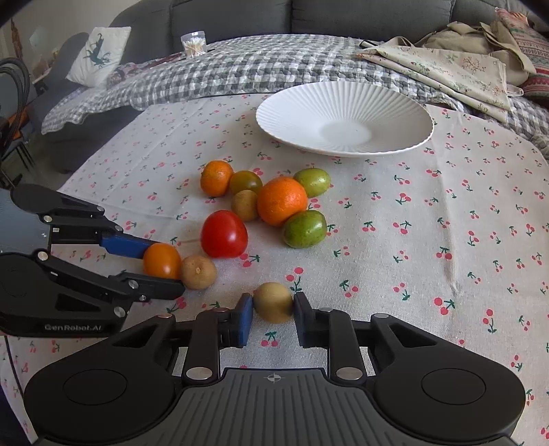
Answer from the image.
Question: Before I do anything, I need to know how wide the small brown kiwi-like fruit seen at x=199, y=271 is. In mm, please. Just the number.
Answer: 27

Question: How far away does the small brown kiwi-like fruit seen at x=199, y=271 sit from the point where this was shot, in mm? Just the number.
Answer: 178

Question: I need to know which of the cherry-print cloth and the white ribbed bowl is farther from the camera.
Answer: white ribbed bowl

